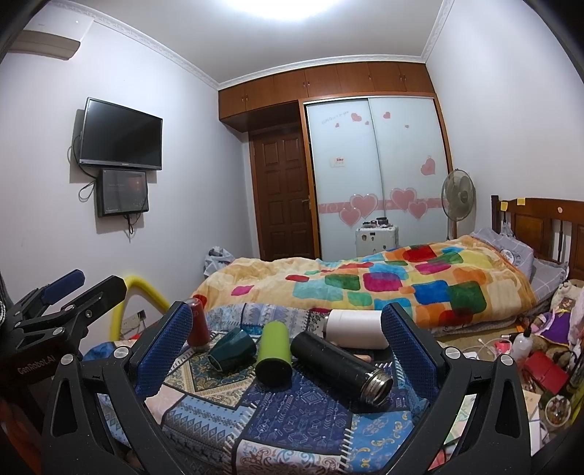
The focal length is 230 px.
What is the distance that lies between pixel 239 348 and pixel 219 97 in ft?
9.371

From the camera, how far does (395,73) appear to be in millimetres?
1715

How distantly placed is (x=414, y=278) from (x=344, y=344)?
59.1cm

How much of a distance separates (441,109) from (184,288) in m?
3.050

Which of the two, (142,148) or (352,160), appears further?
(352,160)

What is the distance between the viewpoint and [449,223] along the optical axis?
5.589 feet

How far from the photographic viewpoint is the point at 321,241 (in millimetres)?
2295

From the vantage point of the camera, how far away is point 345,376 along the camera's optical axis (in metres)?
0.284

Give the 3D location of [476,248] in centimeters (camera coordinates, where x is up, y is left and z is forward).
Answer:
(-3.2, -99.1, 86.1)

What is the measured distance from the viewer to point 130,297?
3.905 feet

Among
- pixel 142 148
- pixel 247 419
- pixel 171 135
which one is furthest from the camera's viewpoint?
pixel 171 135

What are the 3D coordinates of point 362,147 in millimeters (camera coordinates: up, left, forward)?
(948, -766, 2016)

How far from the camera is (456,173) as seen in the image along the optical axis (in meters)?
1.360

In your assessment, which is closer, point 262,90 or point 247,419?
point 247,419

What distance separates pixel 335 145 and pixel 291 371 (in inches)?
85.92

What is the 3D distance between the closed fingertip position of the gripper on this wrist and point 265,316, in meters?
0.610

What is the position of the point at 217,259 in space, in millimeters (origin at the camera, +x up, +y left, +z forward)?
(-151, 617, 1991)

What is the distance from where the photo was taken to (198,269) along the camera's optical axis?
195.3 centimetres

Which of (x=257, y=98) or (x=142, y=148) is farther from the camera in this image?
(x=257, y=98)

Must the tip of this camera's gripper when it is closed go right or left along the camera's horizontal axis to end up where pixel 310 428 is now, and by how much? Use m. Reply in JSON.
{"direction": "right", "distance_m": 0.034}

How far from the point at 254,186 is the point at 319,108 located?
1390 millimetres

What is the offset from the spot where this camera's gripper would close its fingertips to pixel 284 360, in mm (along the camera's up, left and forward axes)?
(-157, 3, 208)

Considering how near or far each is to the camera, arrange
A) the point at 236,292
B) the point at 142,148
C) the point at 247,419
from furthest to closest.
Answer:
the point at 142,148, the point at 236,292, the point at 247,419

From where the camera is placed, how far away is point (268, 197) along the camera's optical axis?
2979 millimetres

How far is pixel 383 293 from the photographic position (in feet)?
2.513

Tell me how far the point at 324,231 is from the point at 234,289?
1.534 metres

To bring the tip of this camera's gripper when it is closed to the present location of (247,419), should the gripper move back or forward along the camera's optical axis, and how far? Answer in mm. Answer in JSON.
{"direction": "forward", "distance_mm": 128}
